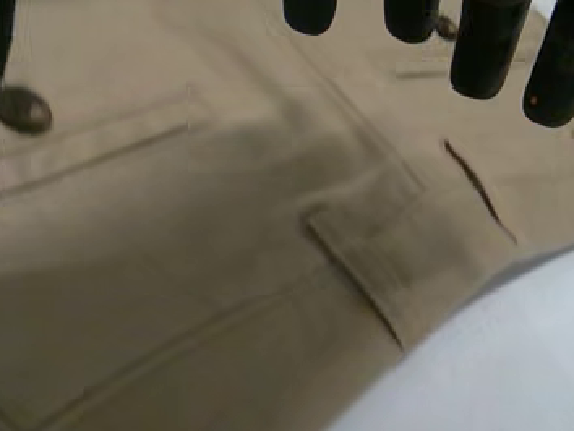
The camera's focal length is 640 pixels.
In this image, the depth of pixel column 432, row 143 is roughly 28.4 centimeters.
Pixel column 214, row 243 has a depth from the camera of 20.5 centimeters.
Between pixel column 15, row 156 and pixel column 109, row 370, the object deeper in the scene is pixel column 15, row 156.
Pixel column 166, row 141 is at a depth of 21.9 centimeters.
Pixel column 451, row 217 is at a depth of 26.1 centimeters.
